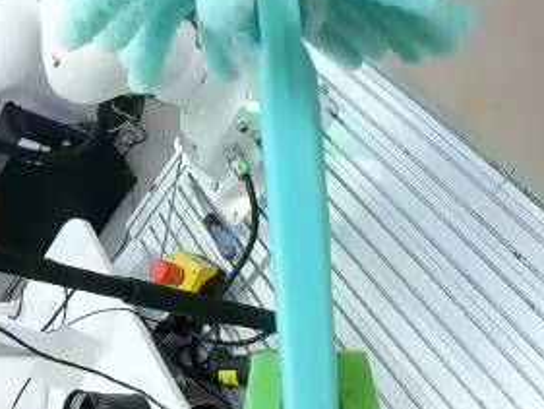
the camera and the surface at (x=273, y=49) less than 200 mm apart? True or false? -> true
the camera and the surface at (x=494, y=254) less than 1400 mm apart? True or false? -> true
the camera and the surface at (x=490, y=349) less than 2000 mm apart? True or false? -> true
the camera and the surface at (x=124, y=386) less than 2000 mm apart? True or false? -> true
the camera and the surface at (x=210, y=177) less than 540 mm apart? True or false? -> false
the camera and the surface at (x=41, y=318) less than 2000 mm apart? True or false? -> true
